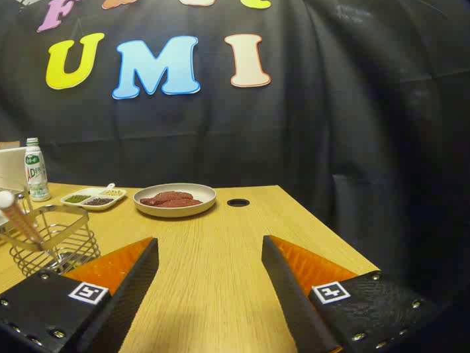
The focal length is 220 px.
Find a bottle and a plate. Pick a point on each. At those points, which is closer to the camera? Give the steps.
Bottle: at (34, 159), depth ≈ 43.1 cm
Plate: at (201, 192), depth ≈ 54.8 cm
Compare the depths: 43.1 < 54.8
Answer: bottle
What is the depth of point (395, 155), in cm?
56.4
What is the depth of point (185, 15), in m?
0.782
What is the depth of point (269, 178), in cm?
82.8
